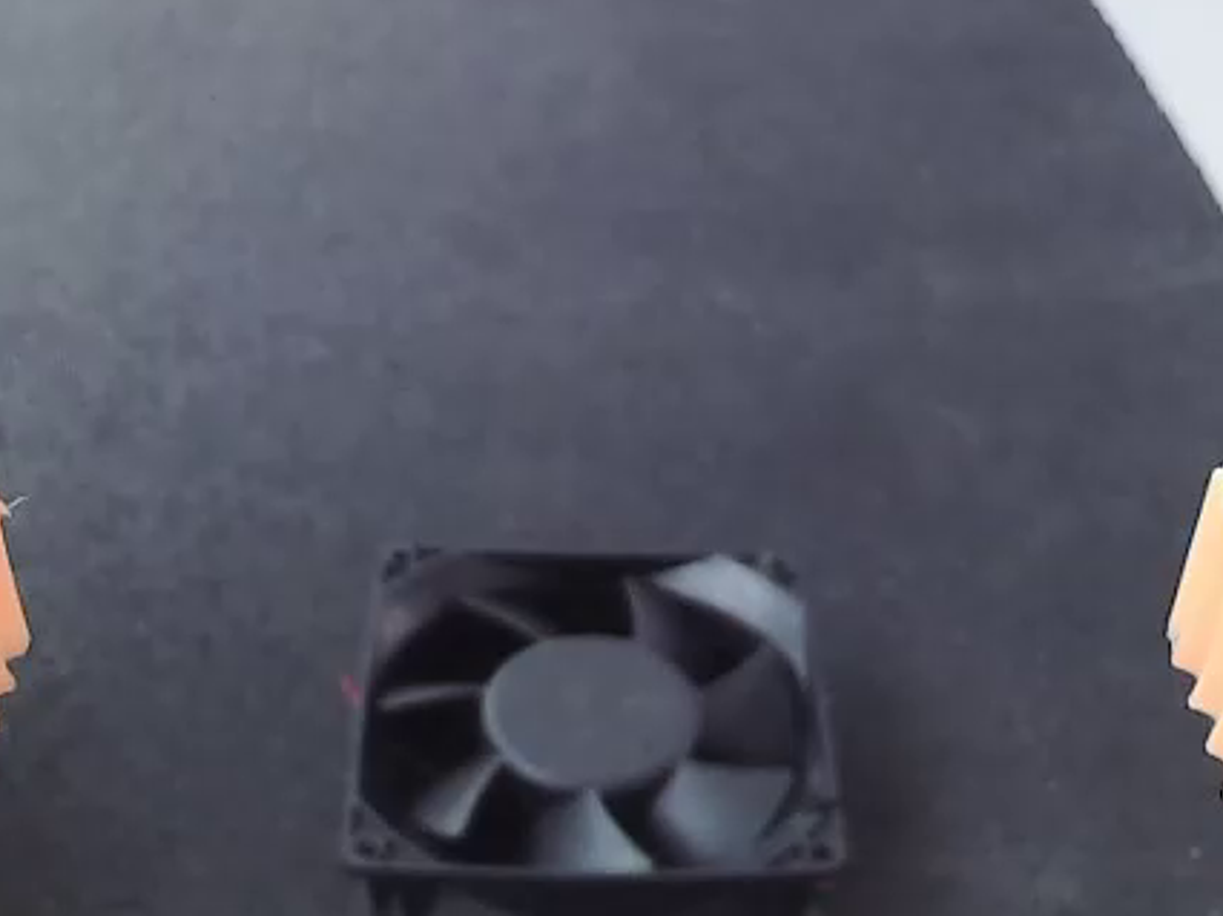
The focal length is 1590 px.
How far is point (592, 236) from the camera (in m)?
0.529
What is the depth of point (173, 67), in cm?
64.0
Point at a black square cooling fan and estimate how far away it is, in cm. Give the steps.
Pixel: (595, 733)
Opposite edges: (357, 737), (831, 737)
Apparent span = 831 - 357 = 474 px
Physical span ≈ 9.3 cm
Depth = focal length * physical span / apparent span = 1590 * 9.3 / 474 = 31.2 cm
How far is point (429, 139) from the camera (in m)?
0.589
